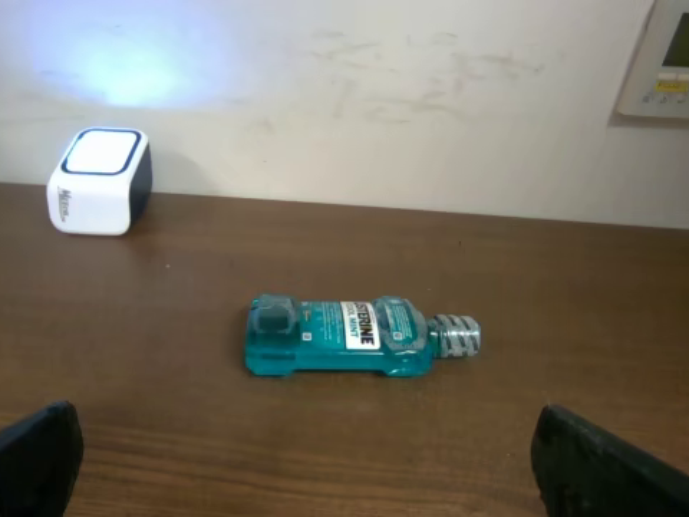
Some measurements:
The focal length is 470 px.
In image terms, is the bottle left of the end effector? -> nope
